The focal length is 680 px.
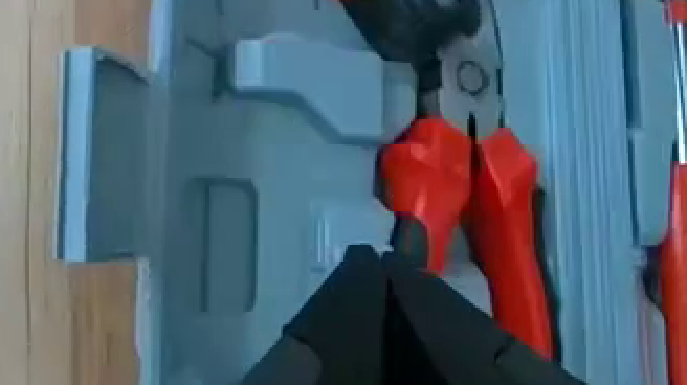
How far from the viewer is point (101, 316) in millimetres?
157

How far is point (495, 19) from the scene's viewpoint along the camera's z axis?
0.195m

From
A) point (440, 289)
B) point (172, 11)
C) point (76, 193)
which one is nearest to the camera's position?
point (440, 289)

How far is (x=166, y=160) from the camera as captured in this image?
146 millimetres

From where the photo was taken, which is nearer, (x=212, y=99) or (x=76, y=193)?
(x=76, y=193)

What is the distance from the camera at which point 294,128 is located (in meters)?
0.168

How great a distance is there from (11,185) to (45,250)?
0.054 ft

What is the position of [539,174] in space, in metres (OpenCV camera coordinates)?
(0.056, -0.005, 0.198)

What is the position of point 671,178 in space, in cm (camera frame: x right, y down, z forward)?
(10.7, -0.5, 22.5)

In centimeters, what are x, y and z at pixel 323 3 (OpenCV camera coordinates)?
(-0.5, -5.0, 17.7)

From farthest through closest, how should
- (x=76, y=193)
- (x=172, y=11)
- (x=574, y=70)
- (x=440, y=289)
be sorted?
(x=574, y=70), (x=172, y=11), (x=76, y=193), (x=440, y=289)

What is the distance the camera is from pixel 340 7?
0.179 metres

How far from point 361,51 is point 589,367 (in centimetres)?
10.9

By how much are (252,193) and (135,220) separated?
0.033 metres

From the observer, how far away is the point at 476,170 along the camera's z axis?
0.187 meters

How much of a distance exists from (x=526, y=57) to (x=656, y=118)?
0.055 meters

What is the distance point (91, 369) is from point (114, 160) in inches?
2.11

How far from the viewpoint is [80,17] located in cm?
15.9

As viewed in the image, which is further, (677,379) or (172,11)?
(677,379)

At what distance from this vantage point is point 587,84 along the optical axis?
20.3 cm

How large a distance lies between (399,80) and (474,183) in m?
0.035

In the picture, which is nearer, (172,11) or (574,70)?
(172,11)

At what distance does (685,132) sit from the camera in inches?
8.97
